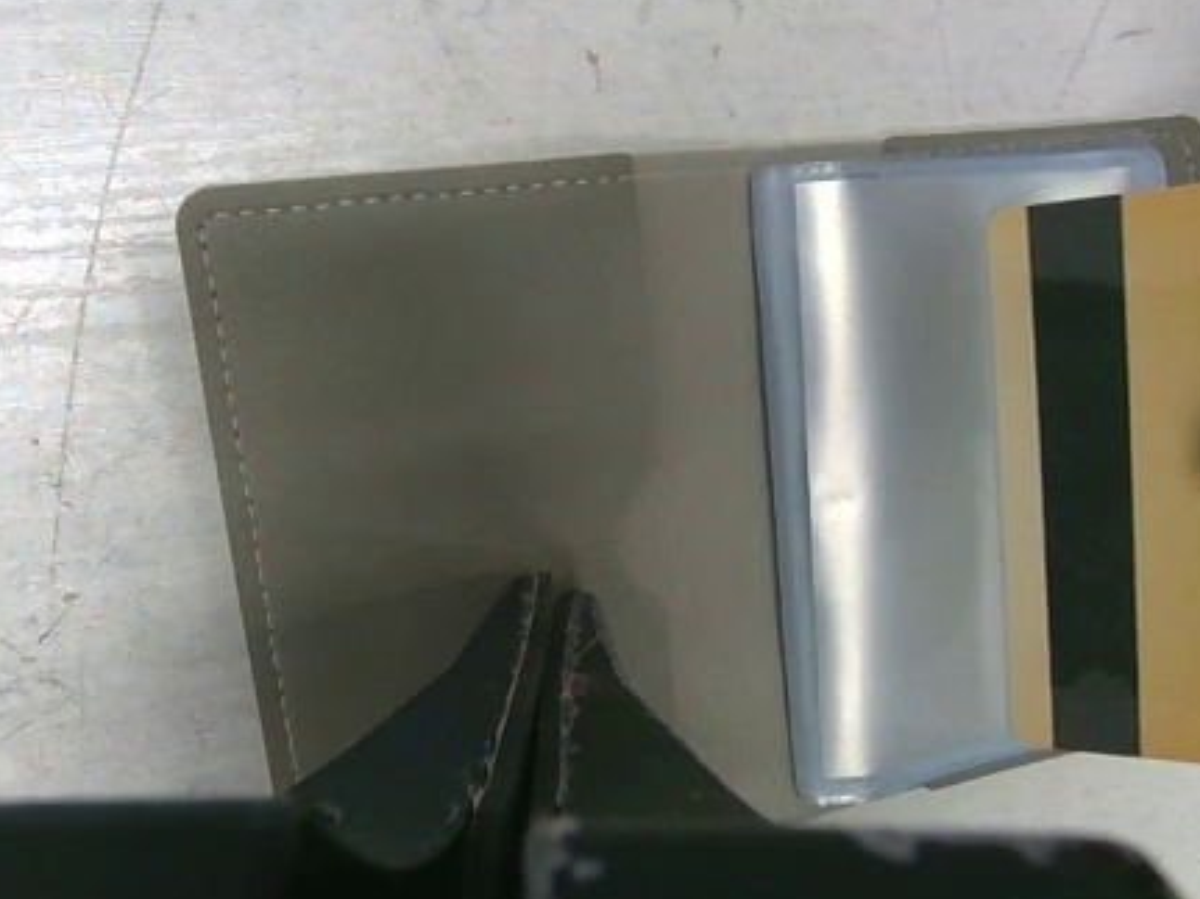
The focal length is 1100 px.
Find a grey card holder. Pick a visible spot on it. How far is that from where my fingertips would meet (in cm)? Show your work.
Where the fingertips would meet: pixel (553, 611), depth ~ 14.9 cm
Grey card holder: pixel (480, 377), depth ~ 15.1 cm
Forward = object depth - fingertip depth = 15.1 - 14.9 = 0.2 cm
Right of the fingertips ~ -1.0 cm
Down from the fingertips ~ -3.2 cm
Straight-line distance = sqrt(forward**2 + right**2 + down**2) = sqrt(0.2**2 + (-1.0)**2 + (-3.2)**2) = 3.4 cm
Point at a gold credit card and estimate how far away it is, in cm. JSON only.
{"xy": [1187, 624], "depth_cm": 15.9}
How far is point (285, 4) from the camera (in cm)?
13.9
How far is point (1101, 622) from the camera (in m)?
0.166
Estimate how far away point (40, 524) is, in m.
0.140
